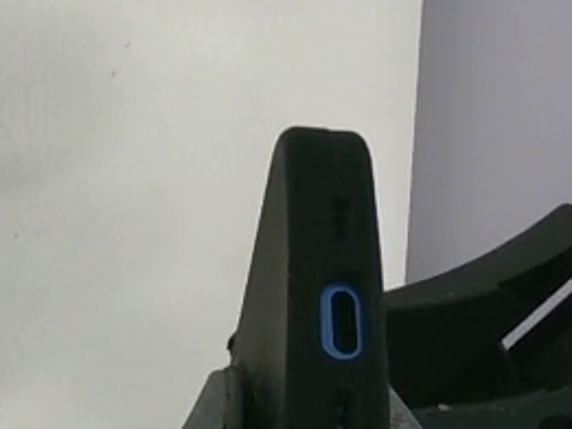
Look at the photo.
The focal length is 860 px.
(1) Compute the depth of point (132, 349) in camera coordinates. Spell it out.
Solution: forty-six centimetres
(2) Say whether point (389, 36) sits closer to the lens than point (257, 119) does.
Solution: no
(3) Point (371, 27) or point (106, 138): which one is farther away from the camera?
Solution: point (371, 27)
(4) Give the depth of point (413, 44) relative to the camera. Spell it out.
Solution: seventy-nine centimetres
